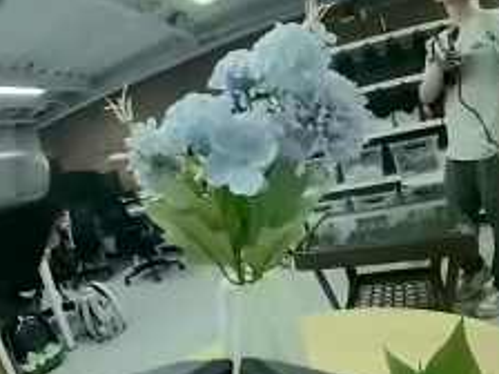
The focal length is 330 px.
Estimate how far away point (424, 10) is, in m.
3.01
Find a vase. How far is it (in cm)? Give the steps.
Position in the image: (259, 317)
Opposite edges: (219, 328), (300, 315)
Size in the image = sqrt((300 - 219)**2 + (328 - 315)**2) = 82 px
True size ~ 6.3 cm
Distance from the camera = focal length * true size / size in the image = 330 * 6.3 / 82 = 25.4 cm
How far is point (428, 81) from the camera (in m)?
1.45
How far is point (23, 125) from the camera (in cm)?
498.7
